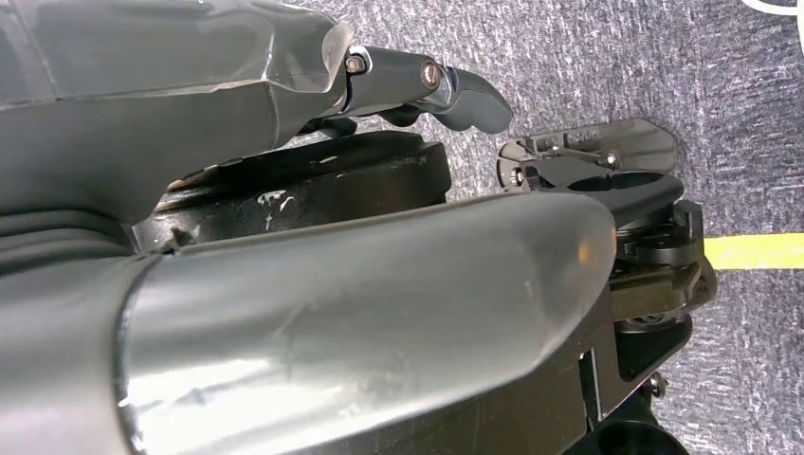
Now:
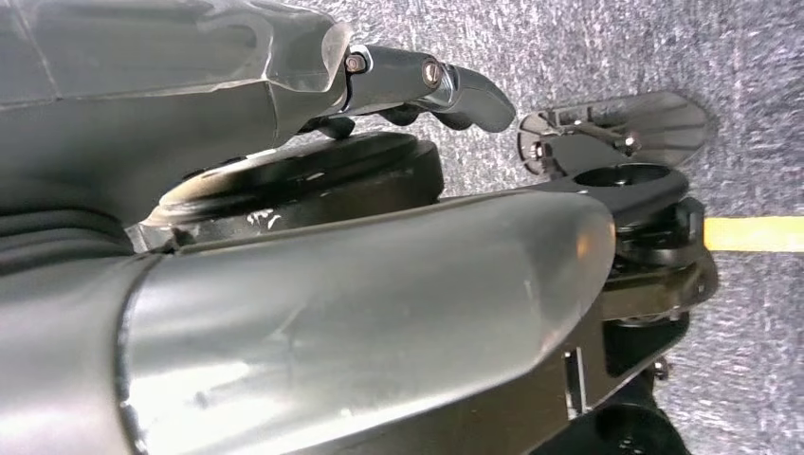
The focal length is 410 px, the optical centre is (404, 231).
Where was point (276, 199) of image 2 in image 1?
[288, 181]
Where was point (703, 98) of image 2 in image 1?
[670, 124]
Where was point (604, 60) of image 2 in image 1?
[576, 90]
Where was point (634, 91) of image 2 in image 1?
[606, 119]
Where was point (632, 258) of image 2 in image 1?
[633, 260]
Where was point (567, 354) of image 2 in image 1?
[580, 356]
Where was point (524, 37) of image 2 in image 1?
[500, 69]
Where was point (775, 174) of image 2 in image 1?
[741, 195]
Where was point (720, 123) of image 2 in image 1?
[687, 148]
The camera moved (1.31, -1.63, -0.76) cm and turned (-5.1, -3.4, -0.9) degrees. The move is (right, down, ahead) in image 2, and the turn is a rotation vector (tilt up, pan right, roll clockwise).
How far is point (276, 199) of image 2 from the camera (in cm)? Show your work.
In image 1: (288, 181)
Lens distortion: small
With the camera's turn undone = (288, 181) rotated by (5.1, 3.4, 0.9) degrees = (313, 143)
Disparity in y = 143 - 199 = -56 px
Pixels from centre = 143 - 231 = -88 px
Depth = (focal length * move down - pixels from centre * move ahead) / disparity = (410 * (-1.63) - (-88) * (-0.76)) / (-56) = (-668.3 - 66.88) / (-56) = -735.18 / (-56) = 13.1 cm
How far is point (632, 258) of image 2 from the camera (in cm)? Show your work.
In image 1: (633, 260)
Lens distortion: small
With the camera's turn undone = (633, 260) rotated by (5.1, 3.4, 0.9) degrees = (665, 228)
Disparity in x = 665 - 632 = 33 px
Pixels from centre = 665 - 404 = 261 px
Depth = (focal length * move right - pixels from centre * move ahead) / disparity = (410 * 1.31 - 261 * (-0.76)) / 33 = (537.1 - (-198.36)) / 33 = 735.46 / 33 = 22.3 cm
